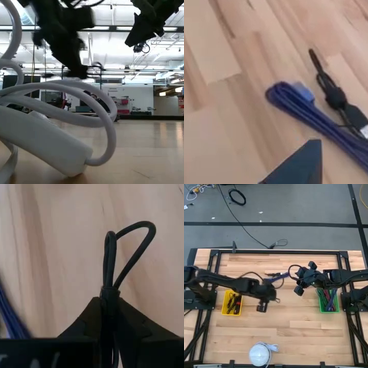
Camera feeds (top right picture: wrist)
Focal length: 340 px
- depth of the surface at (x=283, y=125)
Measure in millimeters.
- 356 mm
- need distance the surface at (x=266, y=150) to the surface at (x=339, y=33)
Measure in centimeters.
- 18.3 cm
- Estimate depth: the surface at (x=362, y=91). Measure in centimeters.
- 38.0 cm
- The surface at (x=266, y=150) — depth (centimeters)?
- 34.1 cm
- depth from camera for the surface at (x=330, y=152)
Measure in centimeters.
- 34.0 cm
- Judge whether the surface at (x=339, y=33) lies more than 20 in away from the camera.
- nope
